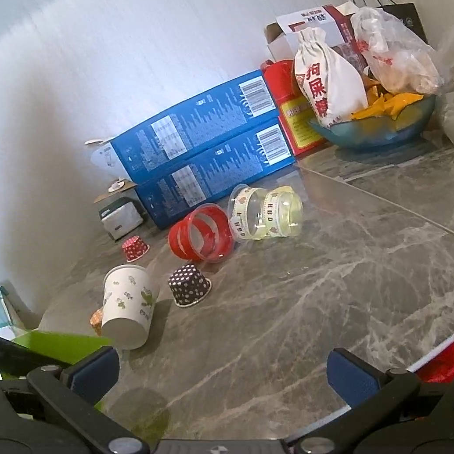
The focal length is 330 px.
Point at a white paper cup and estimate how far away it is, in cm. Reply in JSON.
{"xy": [128, 304], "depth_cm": 34.3}
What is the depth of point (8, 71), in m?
0.620
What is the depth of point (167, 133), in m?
0.559
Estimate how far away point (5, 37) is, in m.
0.569
